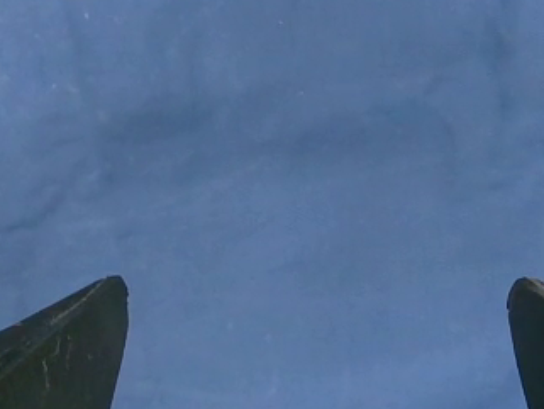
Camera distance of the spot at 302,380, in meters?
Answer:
Approximately 0.268 meters
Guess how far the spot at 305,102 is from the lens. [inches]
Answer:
Approximately 9.2 inches
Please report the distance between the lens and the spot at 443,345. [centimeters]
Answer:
Approximately 26.1 centimeters
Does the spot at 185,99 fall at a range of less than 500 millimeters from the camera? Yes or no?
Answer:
Yes
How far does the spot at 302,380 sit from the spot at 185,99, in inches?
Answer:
Approximately 4.7 inches
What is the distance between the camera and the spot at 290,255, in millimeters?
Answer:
Approximately 252 millimeters
